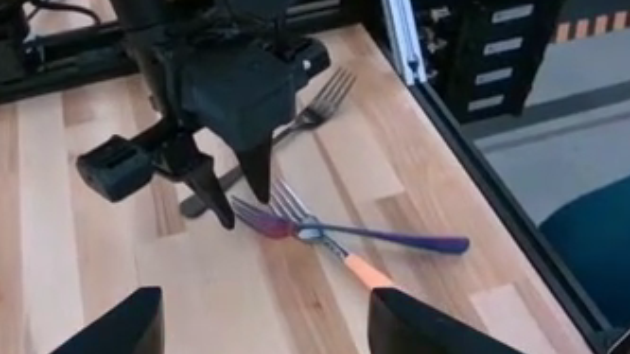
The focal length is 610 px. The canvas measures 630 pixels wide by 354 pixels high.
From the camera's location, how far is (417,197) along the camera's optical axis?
0.500 meters

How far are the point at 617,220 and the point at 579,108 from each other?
1233mm

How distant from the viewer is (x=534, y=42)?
29.77 inches

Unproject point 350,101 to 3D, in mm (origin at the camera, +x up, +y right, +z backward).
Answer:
(68, 30, -578)

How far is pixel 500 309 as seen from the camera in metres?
0.434

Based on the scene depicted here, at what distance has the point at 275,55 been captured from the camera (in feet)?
1.208

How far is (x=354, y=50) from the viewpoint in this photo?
2.063 feet

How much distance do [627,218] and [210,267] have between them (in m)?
0.434

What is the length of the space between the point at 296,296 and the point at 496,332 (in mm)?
133

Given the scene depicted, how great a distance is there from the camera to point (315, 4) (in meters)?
0.661

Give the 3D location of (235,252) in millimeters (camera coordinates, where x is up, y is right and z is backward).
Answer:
(-57, -61, -457)

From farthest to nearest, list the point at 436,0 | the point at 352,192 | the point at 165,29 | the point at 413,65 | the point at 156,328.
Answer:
the point at 436,0 → the point at 413,65 → the point at 352,192 → the point at 165,29 → the point at 156,328

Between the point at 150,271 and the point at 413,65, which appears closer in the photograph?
the point at 150,271

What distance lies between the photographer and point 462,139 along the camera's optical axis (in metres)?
0.547

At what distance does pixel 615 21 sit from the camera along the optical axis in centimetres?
209.1

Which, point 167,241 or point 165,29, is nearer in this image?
point 165,29

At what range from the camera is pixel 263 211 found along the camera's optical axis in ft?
1.585

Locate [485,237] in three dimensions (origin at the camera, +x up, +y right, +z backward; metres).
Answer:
(-0.045, 0.122, -0.475)

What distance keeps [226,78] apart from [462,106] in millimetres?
502

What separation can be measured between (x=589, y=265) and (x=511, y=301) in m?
0.250

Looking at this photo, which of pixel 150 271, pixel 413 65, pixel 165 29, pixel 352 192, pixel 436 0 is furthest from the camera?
pixel 436 0

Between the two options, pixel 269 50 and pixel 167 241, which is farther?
pixel 167 241

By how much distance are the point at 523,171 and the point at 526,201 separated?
0.322ft
